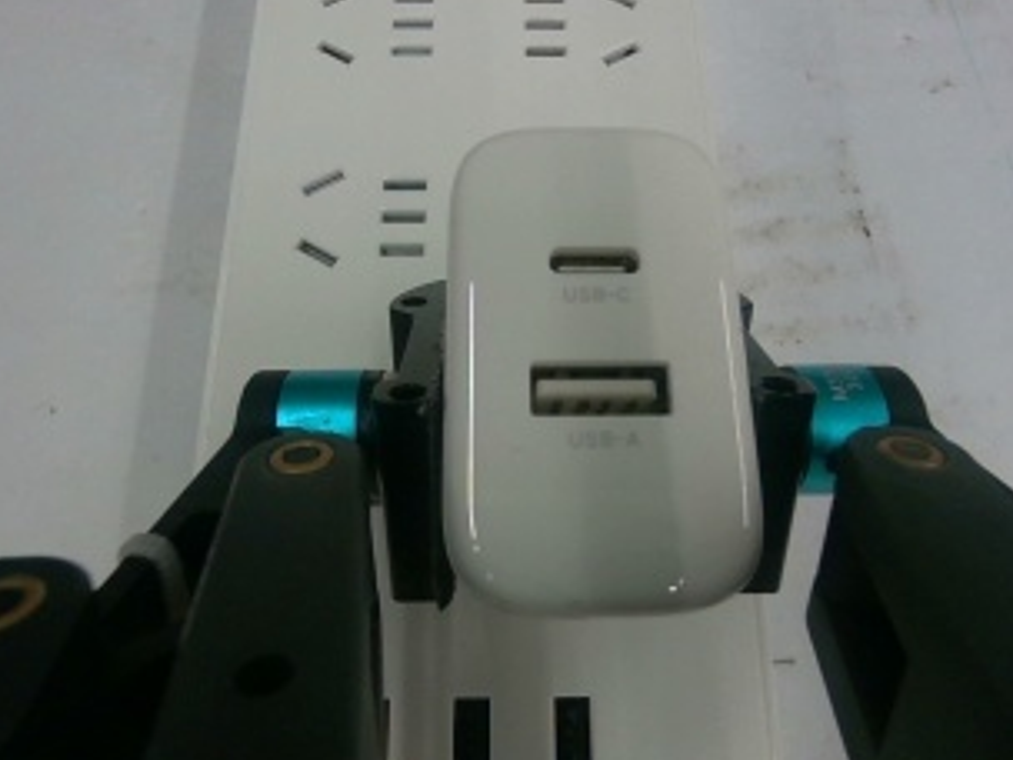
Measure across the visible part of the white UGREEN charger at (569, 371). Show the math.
Real size ≈ 3.2 cm
Edge pixels: (448, 371), (744, 371)
Size in the image = 744 - 448 = 296 px
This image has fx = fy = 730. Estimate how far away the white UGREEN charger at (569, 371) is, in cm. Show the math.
Distance = focal length · real size / size in the image = 730 · 3.2 / 296 = 7.9 cm
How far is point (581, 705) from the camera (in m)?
0.100
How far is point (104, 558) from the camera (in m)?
0.135
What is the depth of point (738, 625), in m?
0.104
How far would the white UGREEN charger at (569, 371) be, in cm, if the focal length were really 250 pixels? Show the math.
Distance = focal length · real size / size in the image = 250 · 3.2 / 296 = 2.7 cm
